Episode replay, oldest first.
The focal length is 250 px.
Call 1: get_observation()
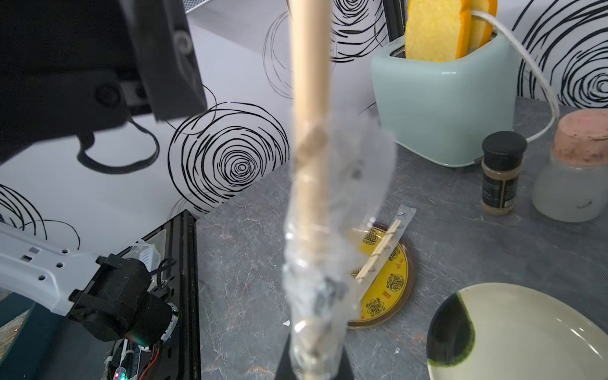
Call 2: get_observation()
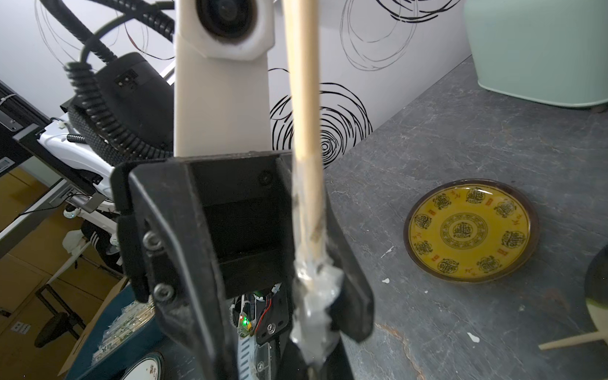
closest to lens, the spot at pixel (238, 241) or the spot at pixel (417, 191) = the spot at pixel (238, 241)
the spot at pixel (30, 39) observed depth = 20.0 inches
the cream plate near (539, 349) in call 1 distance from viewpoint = 8.7 inches
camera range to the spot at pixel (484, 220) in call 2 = 12.3 inches
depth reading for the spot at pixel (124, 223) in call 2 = 4.6 inches
